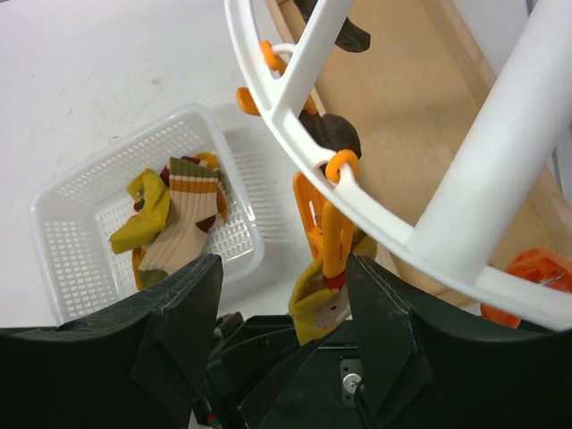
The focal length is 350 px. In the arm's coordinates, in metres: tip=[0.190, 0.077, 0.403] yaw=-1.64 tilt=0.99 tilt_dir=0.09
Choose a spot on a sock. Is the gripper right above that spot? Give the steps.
Sock: pixel (193, 183)
Where the gripper would land: (342, 251)
Offset right in the picture ≈ -0.215 m
Offset up in the picture ≈ 0.100 m
Picture right, in the arm's axes = (cos(yaw), sin(yaw)) = (cos(-1.64), sin(-1.64)) = (-0.069, -0.998)
Picture up, in the arm's axes = (-sin(yaw), cos(yaw)) = (0.998, -0.069)
Move = offset right · picture right + offset up · picture up = -0.215 · (-0.069, -0.998) + 0.100 · (0.998, -0.069) = (0.115, 0.208) m
New position = tip + move = (0.190, 0.077) + (0.115, 0.208) = (0.305, 0.285) m
Distance to move = √(0.115² + 0.208²) = 0.238 m
Lined up (within 0.02 m)? 0.238 ≥ 0.02, so no
